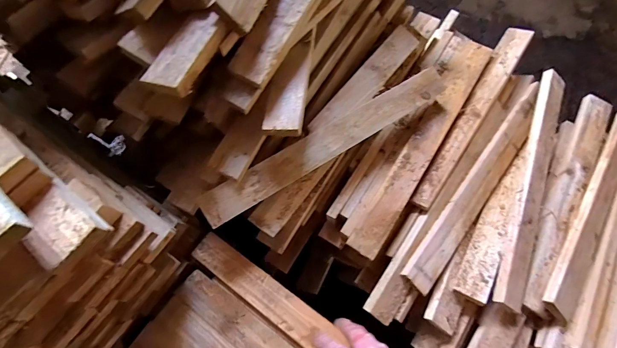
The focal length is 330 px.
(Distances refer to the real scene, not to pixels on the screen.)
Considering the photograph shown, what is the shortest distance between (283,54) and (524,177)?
0.505 m

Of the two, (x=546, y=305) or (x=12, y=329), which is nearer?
(x=12, y=329)

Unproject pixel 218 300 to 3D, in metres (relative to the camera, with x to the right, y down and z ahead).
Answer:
(-0.150, 0.211, 0.548)

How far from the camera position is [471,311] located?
0.584 meters

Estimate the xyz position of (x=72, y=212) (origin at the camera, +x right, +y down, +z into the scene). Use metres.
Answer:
(-0.217, 0.036, 0.302)

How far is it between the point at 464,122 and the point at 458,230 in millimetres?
216

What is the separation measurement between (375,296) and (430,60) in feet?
1.686

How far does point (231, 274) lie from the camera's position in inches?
22.05

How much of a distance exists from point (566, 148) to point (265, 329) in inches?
27.67

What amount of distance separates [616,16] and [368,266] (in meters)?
1.547

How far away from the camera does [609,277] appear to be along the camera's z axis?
1.914 feet

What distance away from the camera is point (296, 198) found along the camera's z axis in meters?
0.559

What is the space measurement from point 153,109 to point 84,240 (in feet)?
0.888

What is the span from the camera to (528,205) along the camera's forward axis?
59.4 centimetres

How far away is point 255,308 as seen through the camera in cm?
53.5

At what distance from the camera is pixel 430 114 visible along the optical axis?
0.647 meters

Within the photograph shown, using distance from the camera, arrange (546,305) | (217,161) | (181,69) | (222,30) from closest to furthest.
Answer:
(181,69) < (222,30) < (217,161) < (546,305)

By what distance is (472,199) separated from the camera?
60.3cm

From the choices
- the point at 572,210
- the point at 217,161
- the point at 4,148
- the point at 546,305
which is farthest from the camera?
the point at 572,210

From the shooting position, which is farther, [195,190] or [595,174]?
[595,174]

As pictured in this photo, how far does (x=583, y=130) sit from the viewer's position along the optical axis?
2.273 ft

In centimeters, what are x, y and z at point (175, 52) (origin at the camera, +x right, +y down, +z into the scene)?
(-16.1, -14.6, 39.5)

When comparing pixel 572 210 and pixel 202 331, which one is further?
pixel 572 210
